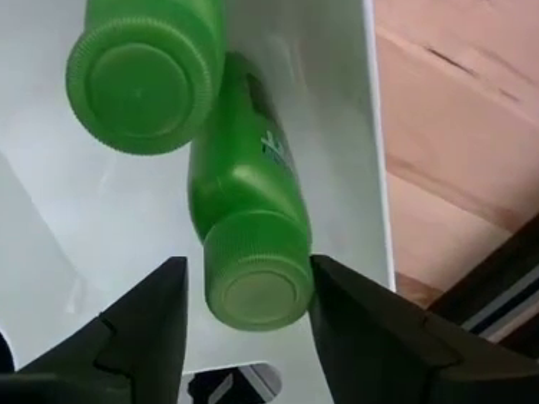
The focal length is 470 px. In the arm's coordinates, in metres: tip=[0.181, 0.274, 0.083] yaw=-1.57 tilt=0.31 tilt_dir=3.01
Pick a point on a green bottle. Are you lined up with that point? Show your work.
Green bottle: at (244, 205)
Spot straight below the gripper: (257, 281)
Offset right in the image ~ -0.004 m
Offset up in the image ~ 0.022 m
Image right, in the arm's axes = (cos(yaw), sin(yaw)) = (cos(-1.57), sin(-1.57)) = (0.001, -1.000)
Image up, in the arm's axes = (-sin(yaw), cos(yaw)) = (1.000, 0.001)
Move = offset right * image right + offset up * image up = -0.004 * (0.001, -1.000) + 0.022 * (1.000, 0.001) = (0.022, 0.004) m
New position = tip + move = (0.181, 0.274) + (0.022, 0.004) = (0.203, 0.278) m
Distance to move = sqrt(0.022**2 + 0.004**2) = 0.022 m
Lined up (within 0.02 m)? 0.022 >= 0.02, so no
